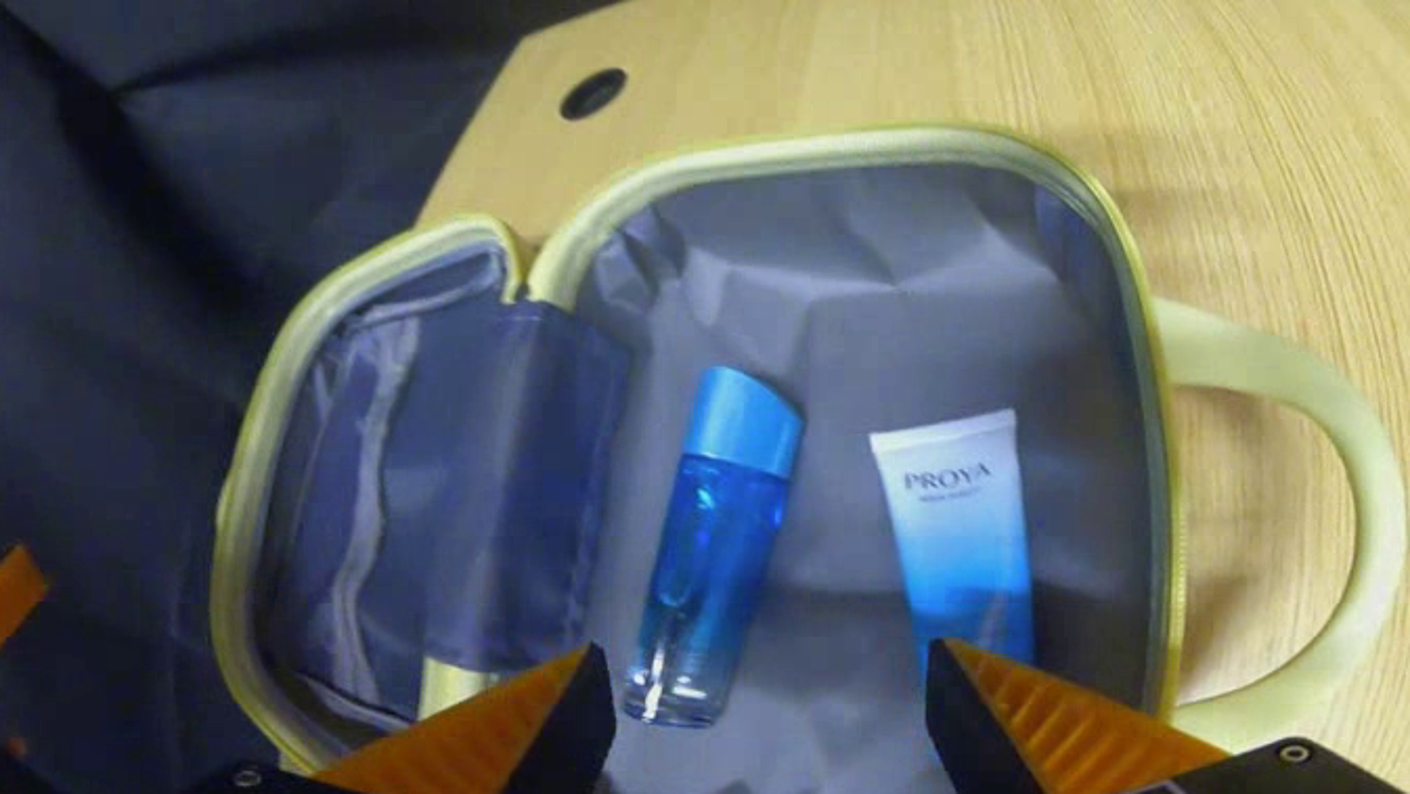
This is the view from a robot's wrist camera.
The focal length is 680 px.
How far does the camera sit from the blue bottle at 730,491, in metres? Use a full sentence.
The distance between the lens and the blue bottle at 730,491 is 0.237 metres.
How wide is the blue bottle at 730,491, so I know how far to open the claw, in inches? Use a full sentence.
The blue bottle at 730,491 is approximately 1.5 inches in width.
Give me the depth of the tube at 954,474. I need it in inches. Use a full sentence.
Seen from the camera, the tube at 954,474 lies at a depth of 8.6 inches.
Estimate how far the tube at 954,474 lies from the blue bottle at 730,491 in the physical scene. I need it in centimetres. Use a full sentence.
In the real scene, the blue bottle at 730,491 and the tube at 954,474 are separated by 7.8 centimetres, point to point.
